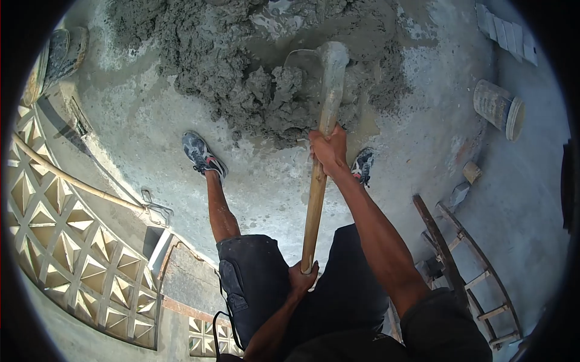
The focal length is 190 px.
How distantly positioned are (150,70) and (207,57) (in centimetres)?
33.2

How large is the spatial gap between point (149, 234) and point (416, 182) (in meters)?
1.932

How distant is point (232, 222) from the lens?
0.619m

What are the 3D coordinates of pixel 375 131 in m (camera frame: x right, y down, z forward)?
(0.389, -0.257, 0.782)

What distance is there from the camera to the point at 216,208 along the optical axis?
619 millimetres

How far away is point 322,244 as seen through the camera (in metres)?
1.372

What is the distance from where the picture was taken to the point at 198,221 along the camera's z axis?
1019mm

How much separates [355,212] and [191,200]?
0.871 metres

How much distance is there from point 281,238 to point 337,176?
99.3cm

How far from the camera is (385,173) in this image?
0.994 meters

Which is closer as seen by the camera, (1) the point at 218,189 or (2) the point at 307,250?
(2) the point at 307,250

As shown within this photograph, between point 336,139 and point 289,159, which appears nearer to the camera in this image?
point 336,139

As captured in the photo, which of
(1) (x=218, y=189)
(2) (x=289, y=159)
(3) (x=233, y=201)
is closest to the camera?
(1) (x=218, y=189)

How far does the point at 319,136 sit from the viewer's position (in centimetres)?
36.5

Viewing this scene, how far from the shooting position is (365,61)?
20.34 inches

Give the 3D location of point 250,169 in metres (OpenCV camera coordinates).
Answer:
(-0.193, -0.075, 0.836)

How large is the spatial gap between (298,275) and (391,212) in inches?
43.53

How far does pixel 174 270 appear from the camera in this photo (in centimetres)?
96.3

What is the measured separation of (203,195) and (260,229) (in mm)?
424

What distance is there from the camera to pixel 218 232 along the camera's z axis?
585mm

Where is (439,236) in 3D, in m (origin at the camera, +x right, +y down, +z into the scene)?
(0.954, 0.328, 0.897)

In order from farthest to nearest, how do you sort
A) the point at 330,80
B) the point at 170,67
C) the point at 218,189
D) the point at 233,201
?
the point at 233,201 > the point at 218,189 > the point at 170,67 > the point at 330,80

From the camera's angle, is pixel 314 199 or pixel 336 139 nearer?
pixel 336 139
